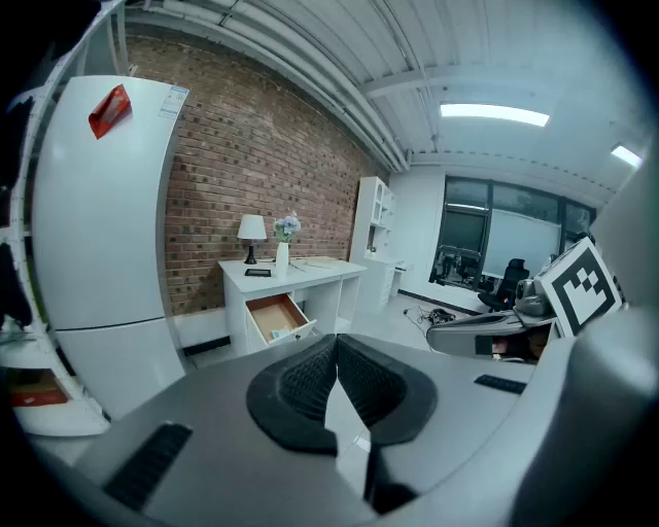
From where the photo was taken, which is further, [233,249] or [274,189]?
[274,189]

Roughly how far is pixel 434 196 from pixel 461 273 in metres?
1.668

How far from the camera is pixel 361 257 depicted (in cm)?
222.5

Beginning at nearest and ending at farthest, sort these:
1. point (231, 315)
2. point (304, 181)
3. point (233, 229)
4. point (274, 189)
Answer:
point (231, 315) < point (233, 229) < point (274, 189) < point (304, 181)

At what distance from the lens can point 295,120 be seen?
3.874 ft

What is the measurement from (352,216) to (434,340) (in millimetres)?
2314

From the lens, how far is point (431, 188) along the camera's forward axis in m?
2.655

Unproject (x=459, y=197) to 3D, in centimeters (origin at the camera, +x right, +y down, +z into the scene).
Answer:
(263.4, -134.2, 253.3)

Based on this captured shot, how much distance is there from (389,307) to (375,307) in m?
0.439

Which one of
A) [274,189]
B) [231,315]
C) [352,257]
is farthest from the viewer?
[352,257]

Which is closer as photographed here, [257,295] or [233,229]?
[257,295]

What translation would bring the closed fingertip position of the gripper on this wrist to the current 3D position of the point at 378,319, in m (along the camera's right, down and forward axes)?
(0.617, 0.719, 1.858)

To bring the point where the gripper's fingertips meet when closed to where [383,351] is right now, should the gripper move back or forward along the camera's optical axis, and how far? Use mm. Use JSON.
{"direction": "back", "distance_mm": 29}

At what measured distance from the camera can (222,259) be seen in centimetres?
105.5

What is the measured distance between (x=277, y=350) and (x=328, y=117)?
7.426 feet

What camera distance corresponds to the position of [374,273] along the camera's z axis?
6.965 feet

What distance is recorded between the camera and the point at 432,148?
7.628 feet

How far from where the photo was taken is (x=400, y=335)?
1.657 metres

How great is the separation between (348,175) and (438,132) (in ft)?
5.765

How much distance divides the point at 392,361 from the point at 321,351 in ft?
0.139

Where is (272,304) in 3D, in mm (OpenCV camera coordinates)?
(-389, 276, 964)

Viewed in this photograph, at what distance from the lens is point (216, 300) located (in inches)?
41.86

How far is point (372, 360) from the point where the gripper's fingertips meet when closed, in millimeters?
38

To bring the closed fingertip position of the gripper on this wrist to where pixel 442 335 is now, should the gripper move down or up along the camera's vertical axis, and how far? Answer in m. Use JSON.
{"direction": "down", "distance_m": 0.021}

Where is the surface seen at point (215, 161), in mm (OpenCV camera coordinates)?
(-814, -711, 827)

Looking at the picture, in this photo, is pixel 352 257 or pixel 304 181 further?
pixel 352 257

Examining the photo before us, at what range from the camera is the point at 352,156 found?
6.525 feet
